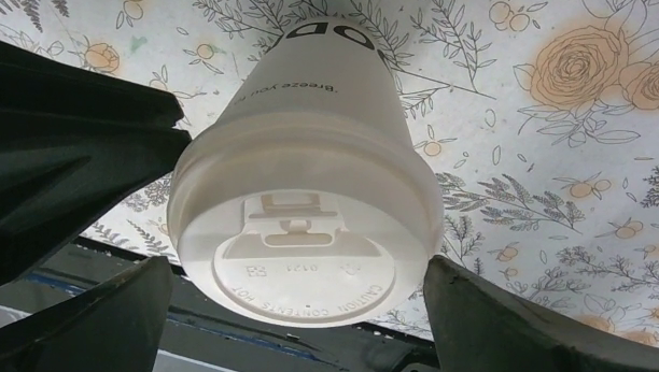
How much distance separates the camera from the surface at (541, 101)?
About 0.24 meters from the camera.

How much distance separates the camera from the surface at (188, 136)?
About 0.15 meters from the camera.

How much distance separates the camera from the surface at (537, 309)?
About 0.10 meters from the camera.

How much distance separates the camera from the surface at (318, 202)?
About 0.12 meters from the camera.

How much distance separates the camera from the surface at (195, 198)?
About 0.13 meters from the camera.

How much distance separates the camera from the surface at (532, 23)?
About 0.22 meters from the camera.

